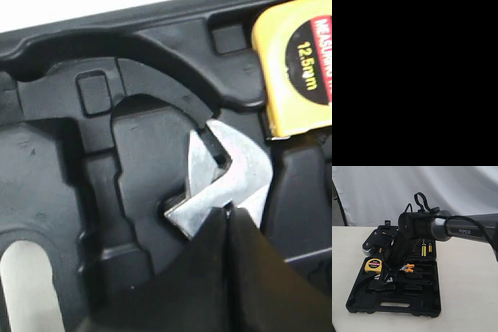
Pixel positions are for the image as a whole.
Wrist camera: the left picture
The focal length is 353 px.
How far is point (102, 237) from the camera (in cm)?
15.0
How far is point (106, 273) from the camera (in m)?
0.150
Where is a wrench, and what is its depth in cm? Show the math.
Pixel: (227, 182)
Edges: (188, 174), (265, 199)
Size in pixels = sqrt((265 - 188)**2 + (199 - 174)**2) = 81 px
Physical size ~ 3.2 cm
Distance = focal length * physical size / size in pixels = 353 * 3.2 / 81 = 13.9 cm
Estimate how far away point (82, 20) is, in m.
0.141
